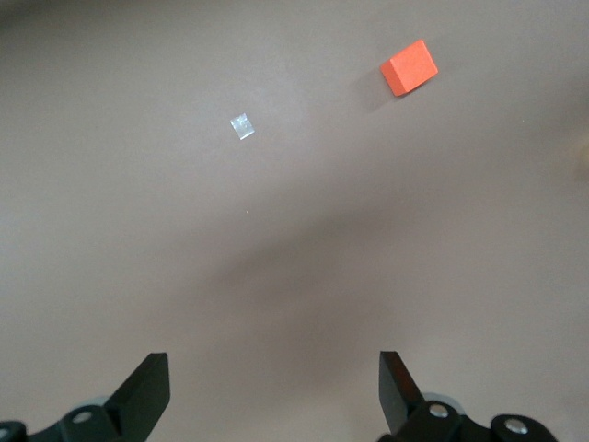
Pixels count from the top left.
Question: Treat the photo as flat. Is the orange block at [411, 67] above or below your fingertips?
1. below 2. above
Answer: 2. above

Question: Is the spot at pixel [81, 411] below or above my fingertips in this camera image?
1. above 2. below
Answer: 2. below

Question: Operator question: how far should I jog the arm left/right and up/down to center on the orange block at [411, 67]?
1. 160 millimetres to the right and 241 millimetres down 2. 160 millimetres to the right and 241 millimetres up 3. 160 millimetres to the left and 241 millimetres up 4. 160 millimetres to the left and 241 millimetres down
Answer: 2. 160 millimetres to the right and 241 millimetres up

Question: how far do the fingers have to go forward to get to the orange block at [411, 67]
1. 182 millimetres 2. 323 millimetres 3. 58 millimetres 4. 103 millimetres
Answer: 2. 323 millimetres

